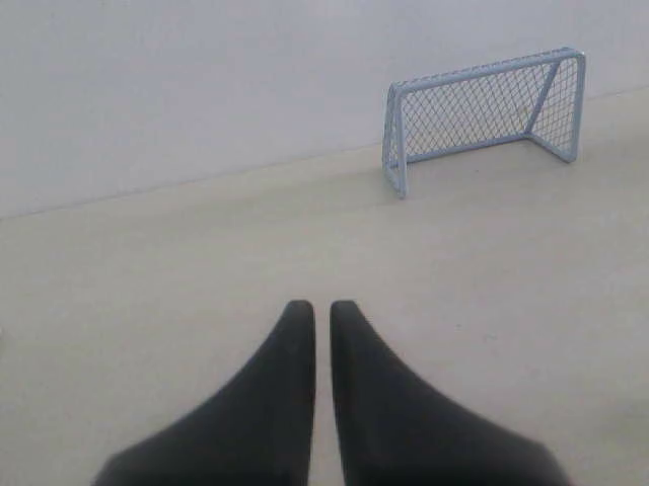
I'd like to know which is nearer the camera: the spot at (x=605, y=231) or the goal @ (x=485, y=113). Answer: The spot at (x=605, y=231).
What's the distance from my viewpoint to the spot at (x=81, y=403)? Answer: Approximately 14.6 inches.
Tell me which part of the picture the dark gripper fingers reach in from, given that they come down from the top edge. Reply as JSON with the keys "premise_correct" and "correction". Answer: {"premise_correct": false, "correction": "The dark gripper fingers reach in from the bottom edge, not the top."}
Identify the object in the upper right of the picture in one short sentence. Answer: It is a small goal with a net.
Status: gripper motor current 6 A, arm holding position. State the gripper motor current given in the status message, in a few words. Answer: 6 A
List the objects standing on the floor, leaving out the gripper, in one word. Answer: Goal
